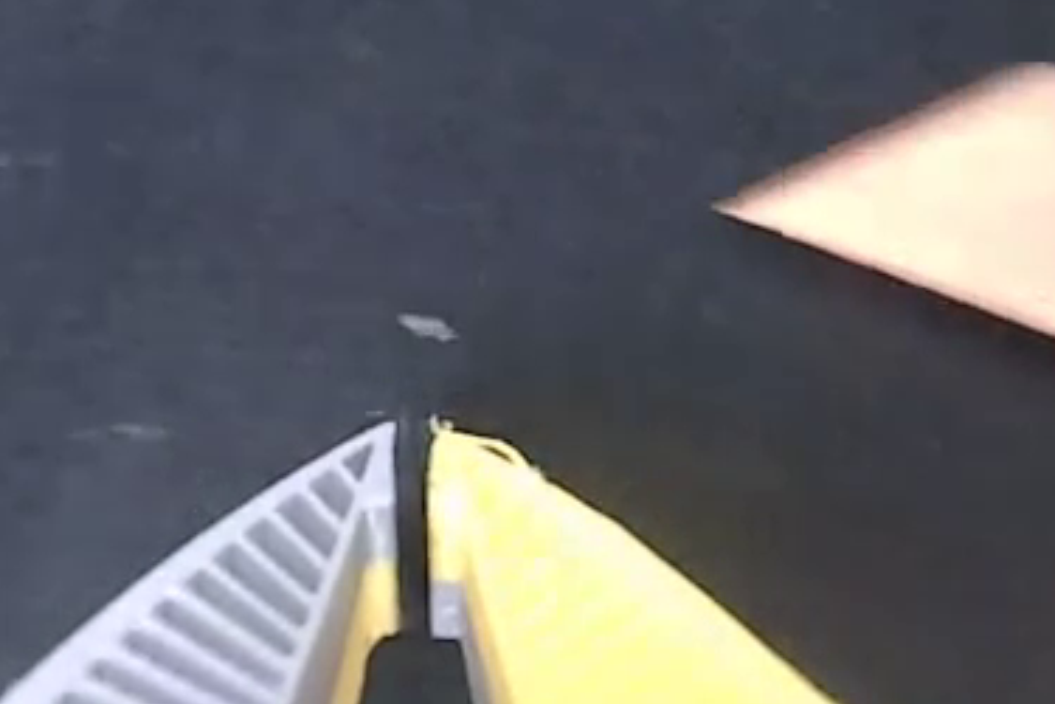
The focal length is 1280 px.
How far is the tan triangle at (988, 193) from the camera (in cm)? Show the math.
Actual size ≈ 2.5 cm
Endpoints: (950, 297), (1037, 65)
Size in pixels = √((1037 - 950)² + (297 - 65)²) = 248 px
Depth = focal length × actual size / size in pixels = 1280 × 2.5 / 248 = 12.9 cm
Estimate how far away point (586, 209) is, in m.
0.130
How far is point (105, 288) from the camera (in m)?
0.128
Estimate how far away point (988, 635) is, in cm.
13.7
